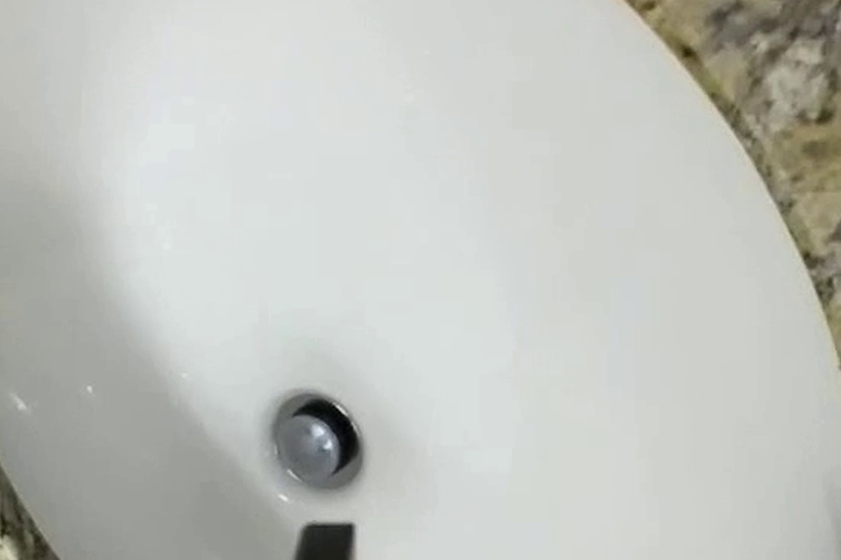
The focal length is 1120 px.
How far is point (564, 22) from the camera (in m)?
0.325
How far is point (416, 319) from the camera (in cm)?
39.2
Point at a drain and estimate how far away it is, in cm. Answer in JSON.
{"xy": [317, 441], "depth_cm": 43.6}
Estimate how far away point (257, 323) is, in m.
0.422
